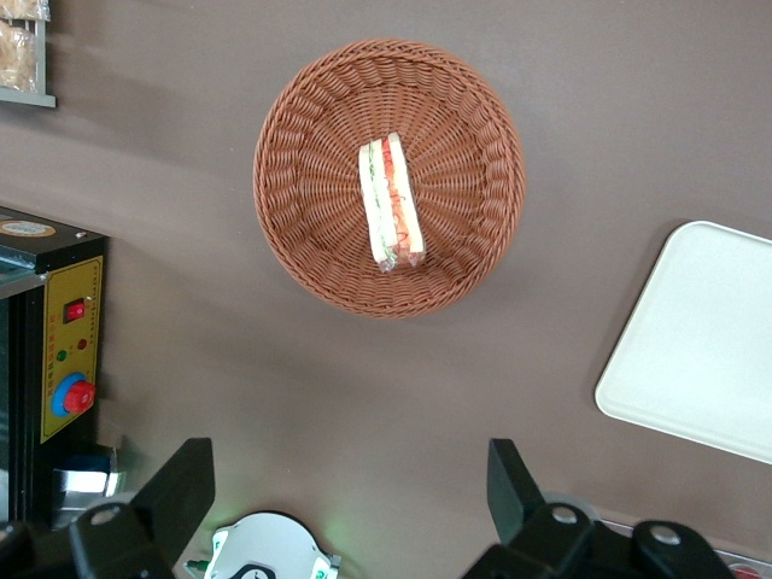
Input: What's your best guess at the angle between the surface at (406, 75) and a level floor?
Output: 63 degrees
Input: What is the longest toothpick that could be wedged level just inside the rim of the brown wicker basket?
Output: 27.3 cm
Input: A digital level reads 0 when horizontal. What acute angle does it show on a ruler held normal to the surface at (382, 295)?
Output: 34 degrees
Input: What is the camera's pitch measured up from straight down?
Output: 18 degrees
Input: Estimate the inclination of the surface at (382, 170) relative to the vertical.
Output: 44 degrees
